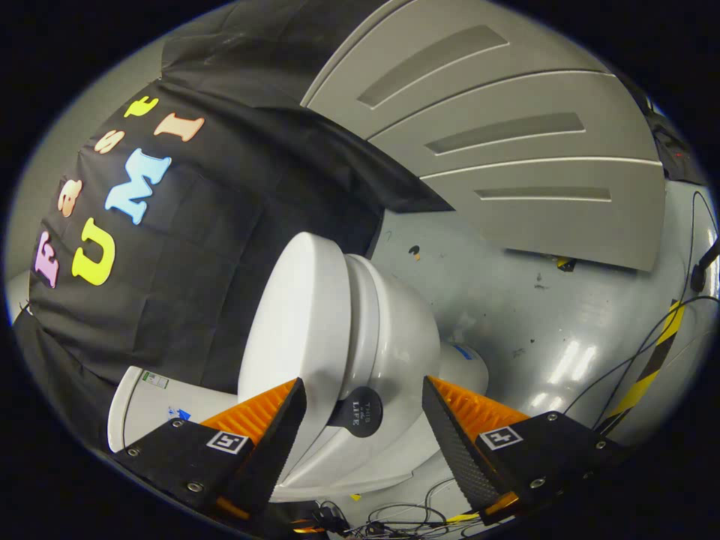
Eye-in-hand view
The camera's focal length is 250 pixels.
- Determine whether the surface at 552,342 is positioned at a distance of less than 20 centimeters from the camera. Answer yes or no.
- No
- Please compare the surface at 190,279 and the surface at 332,222 and say which is nearer to the camera.
- The surface at 190,279
- Tell me which of the surface at 557,202 and the surface at 186,223 is more distant from the lens.
- The surface at 186,223
- How far off is the surface at 506,327 from whoever took this picture?
- Around 48.4 centimeters
- the depth at the surface at 307,128?
- Around 96.3 centimeters
